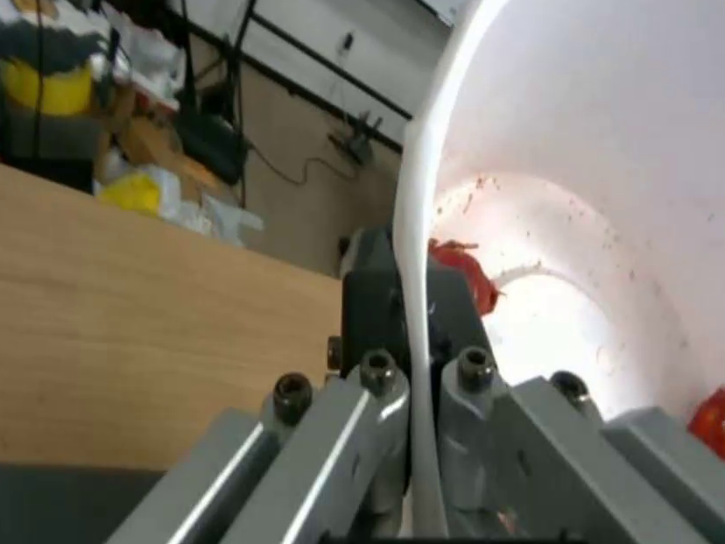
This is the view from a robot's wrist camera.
How far off is point (x=516, y=328) from whoever took this picture?
1) 72.8 cm
2) 39.8 cm
3) 21.8 cm
3
What's the depth of point (x=66, y=402) in this frame?
1) 26.2 cm
2) 37.2 cm
2
Point (x=600, y=261) — depth?
1) 16.2 cm
2) 7.7 cm
3) 11.2 cm
4) 23.4 cm
4
